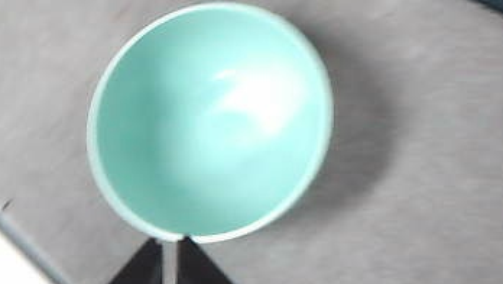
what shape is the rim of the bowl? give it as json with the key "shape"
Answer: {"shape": "round"}
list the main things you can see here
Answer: a mint green bowl, a grey surface, dark gripper tips
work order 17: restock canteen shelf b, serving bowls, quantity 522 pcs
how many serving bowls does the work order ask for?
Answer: the work order asks for 522 pcs.
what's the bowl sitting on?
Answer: a grey surface
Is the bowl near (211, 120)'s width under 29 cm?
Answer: Yes
